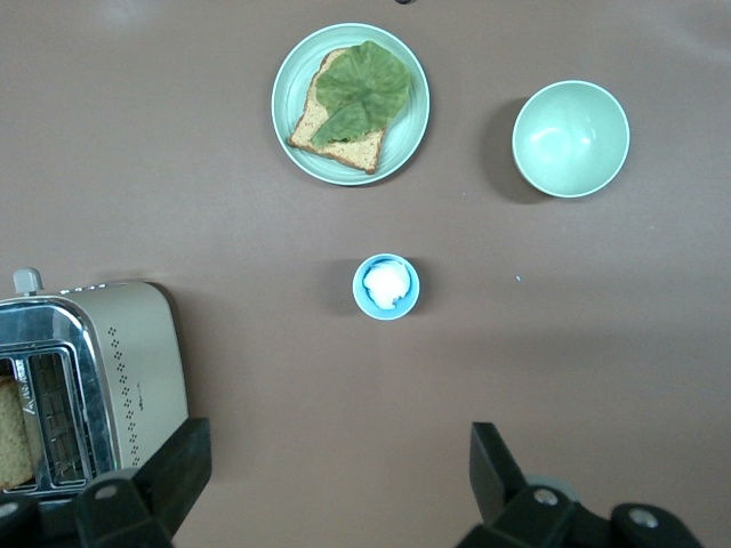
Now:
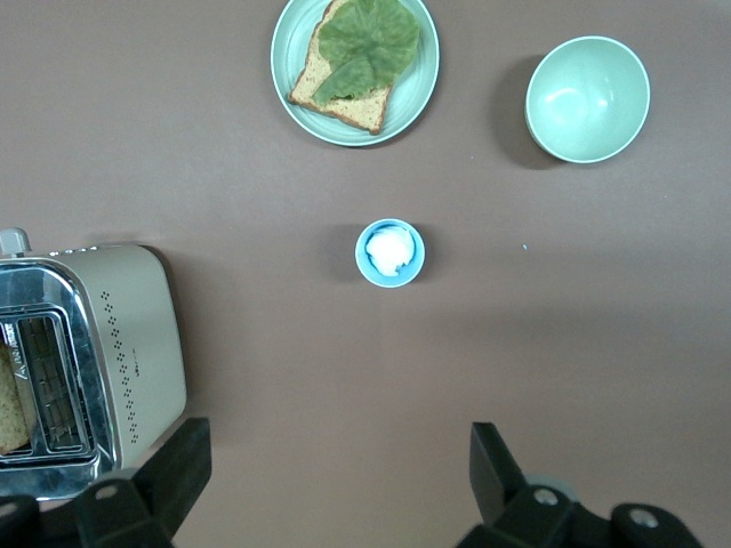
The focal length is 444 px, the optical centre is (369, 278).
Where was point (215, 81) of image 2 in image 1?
[219, 127]
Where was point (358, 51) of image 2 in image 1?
[353, 98]
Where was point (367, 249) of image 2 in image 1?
[364, 283]
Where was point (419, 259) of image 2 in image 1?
[415, 292]
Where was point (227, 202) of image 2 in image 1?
[230, 240]
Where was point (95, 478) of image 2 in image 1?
hidden
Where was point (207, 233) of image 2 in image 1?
[211, 270]
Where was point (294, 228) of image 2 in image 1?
[294, 264]
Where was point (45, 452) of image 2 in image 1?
[49, 487]
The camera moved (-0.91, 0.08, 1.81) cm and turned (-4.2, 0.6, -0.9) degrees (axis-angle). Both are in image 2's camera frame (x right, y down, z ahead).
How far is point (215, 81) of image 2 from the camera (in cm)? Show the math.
In image 1: (219, 127)
Lens distortion: small
Corrected for the turn = (219, 127) rotated by (4.2, -0.6, 0.9) degrees = (212, 87)
Parallax in y = 87 - 81 = 6 px, too small to triangulate
Depth ≈ 55.6 cm
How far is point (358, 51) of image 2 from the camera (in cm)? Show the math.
In image 1: (353, 98)
Lens distortion: small
Corrected for the turn = (353, 98) rotated by (4.2, -0.6, 0.9) degrees = (351, 59)
Parallax in y = 59 - 51 = 8 px, too small to triangulate
Depth ≈ 51.4 cm
